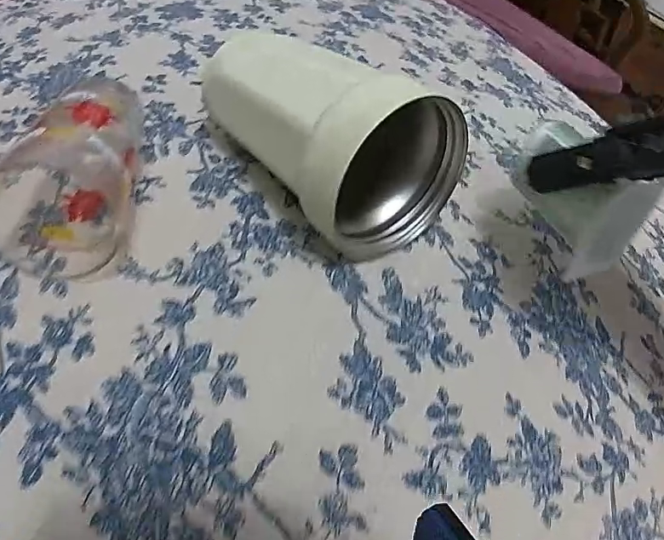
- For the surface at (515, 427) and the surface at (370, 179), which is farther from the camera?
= surface at (370, 179)
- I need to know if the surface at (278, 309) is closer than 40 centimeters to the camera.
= Yes
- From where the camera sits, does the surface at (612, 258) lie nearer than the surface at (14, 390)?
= No
